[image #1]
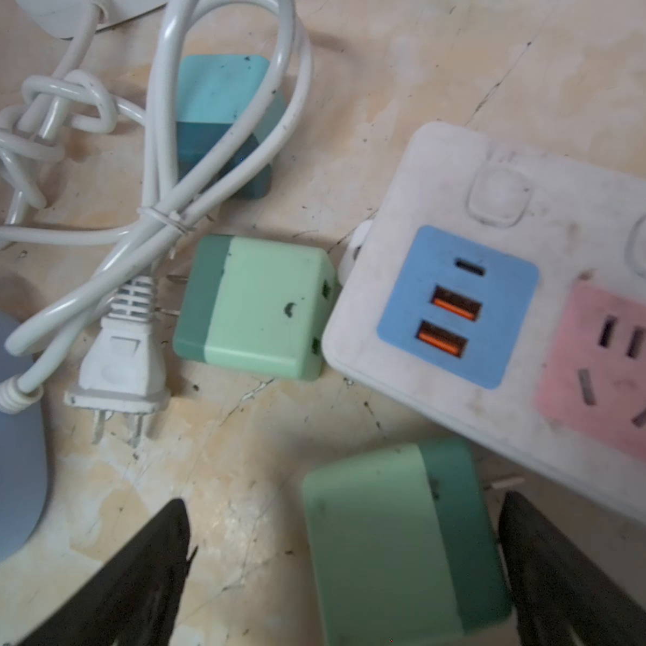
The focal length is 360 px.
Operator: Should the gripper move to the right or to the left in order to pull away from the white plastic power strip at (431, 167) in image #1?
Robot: Left
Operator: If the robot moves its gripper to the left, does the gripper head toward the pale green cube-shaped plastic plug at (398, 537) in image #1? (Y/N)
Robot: N
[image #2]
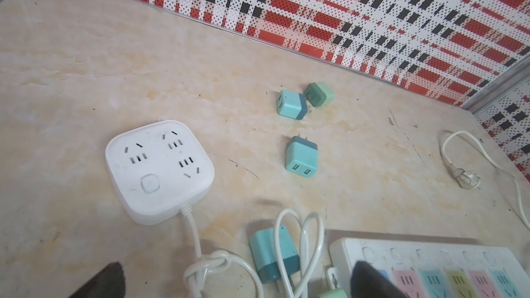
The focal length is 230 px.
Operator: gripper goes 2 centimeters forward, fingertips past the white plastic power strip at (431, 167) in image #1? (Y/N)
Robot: N
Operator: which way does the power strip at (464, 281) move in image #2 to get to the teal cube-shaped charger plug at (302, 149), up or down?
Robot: Up
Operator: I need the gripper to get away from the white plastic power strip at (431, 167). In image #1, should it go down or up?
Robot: Down
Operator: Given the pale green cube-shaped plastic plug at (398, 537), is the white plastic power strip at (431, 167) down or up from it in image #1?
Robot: Up
